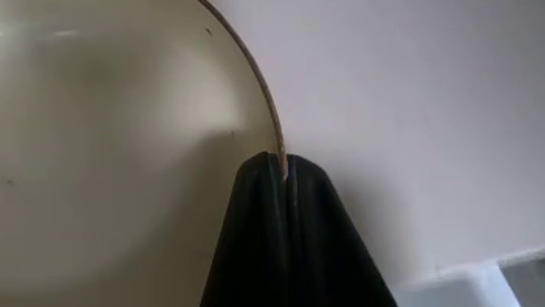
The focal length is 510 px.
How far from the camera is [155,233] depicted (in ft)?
0.501

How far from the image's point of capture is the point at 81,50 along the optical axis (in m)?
0.160

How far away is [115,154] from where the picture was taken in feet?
0.515

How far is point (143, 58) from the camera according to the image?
156 millimetres

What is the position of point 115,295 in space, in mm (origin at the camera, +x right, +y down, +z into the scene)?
(-48, 44, 150)

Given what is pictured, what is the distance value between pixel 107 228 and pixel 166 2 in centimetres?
7.1

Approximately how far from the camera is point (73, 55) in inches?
6.30

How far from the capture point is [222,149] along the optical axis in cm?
14.9

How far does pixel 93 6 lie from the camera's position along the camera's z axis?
0.155 metres

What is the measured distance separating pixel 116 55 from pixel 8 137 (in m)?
0.044

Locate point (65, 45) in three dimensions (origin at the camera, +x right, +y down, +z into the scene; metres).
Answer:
(-0.066, -0.035, 0.160)

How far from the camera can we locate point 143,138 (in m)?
0.157

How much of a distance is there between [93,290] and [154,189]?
0.036m

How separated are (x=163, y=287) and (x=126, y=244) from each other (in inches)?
0.72

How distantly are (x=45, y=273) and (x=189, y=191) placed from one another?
5.2 centimetres

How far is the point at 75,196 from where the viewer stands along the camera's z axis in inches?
6.13

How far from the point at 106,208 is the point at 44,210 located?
0.066 ft

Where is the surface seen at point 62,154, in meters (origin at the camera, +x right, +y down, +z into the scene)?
(-0.067, 0.000, 0.157)
